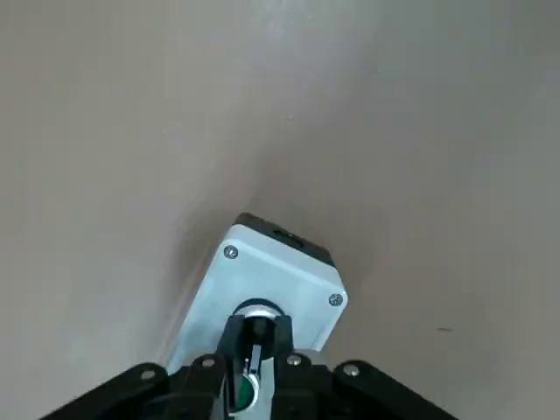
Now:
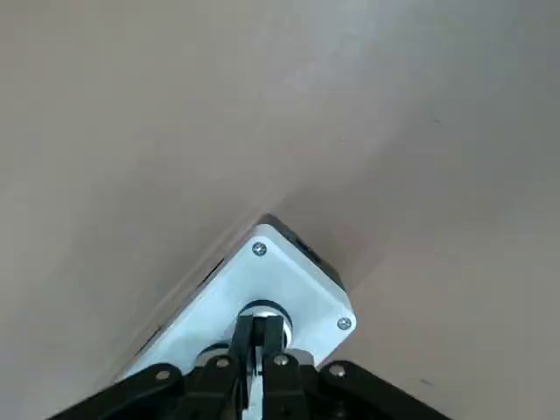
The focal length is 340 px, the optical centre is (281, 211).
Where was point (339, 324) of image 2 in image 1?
[331, 301]
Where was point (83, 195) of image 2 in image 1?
[62, 245]
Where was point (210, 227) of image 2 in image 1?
[191, 241]
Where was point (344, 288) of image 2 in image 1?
[334, 264]
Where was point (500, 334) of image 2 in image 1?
[504, 265]
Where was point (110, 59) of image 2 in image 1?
[45, 107]
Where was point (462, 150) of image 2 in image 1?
[415, 95]
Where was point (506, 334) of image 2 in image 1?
[510, 263]
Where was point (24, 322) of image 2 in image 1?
[46, 379]
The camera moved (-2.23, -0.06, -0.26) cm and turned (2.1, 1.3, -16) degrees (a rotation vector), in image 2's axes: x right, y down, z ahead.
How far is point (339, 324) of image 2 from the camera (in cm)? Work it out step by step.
Same point in image 1: (331, 301)
Lens distortion: small
With the camera's turn undone = (331, 301) rotated by (-2.1, -1.3, 16) degrees = (295, 323)
Disparity in x = 295 − 339 = -44 px
Pixels from centre = 295 − 281 = 14 px
Depth = (focal length × move right − pixels from centre × move ahead) / disparity = (340 × (-2.23) − 14 × (-0.26)) / (-44) = (-758.2 − (-3.64)) / (-44) = -754.56 / (-44) = 17.1 cm
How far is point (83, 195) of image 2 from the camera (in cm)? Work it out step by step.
Same point in image 1: (62, 245)
Lens distortion: small
With the camera's turn undone = (62, 245) rotated by (-2.1, -1.3, 16) degrees = (48, 194)
Disparity in x = 48 − 83 = -35 px
Pixels from centre = 48 − 281 = -233 px
Depth = (focal length × move right − pixels from centre × move ahead) / disparity = (340 × (-2.23) − (-233) × (-0.26)) / (-35) = (-758.2 − 60.58) / (-35) = -818.78 / (-35) = 23.4 cm
